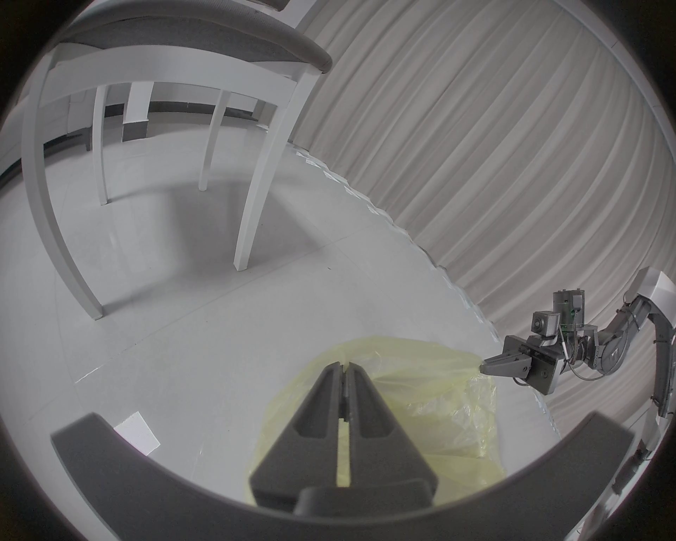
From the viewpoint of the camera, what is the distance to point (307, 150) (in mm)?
1328

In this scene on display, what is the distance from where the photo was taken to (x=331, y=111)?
1093mm

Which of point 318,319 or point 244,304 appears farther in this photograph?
point 318,319

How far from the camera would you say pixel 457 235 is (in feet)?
3.321

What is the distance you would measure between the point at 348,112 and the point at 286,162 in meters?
0.609

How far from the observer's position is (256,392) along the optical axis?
271mm

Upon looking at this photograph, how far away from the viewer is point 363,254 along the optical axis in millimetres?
764

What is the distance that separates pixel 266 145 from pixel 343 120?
1274 millimetres

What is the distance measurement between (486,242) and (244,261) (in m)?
1.278

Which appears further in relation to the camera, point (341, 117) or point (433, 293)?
point (341, 117)

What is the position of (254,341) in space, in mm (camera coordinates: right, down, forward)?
(-166, 137, 329)

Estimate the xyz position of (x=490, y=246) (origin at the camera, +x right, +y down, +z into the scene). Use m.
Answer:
(0.943, -0.160, 0.925)

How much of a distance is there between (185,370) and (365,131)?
1.488 metres

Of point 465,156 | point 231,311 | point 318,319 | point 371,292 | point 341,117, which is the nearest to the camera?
point 231,311

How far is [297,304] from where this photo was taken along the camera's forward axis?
441mm

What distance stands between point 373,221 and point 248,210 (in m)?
0.879

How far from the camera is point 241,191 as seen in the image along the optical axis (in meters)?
0.613

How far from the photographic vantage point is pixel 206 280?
1.144 ft

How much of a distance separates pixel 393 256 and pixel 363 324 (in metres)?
0.496

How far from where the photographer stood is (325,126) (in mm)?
1150

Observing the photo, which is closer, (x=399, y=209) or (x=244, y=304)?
(x=244, y=304)

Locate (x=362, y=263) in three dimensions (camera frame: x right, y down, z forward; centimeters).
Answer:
(9.5, -3.4, 71.2)

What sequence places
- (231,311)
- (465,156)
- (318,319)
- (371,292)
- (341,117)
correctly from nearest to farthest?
(231,311), (318,319), (371,292), (465,156), (341,117)
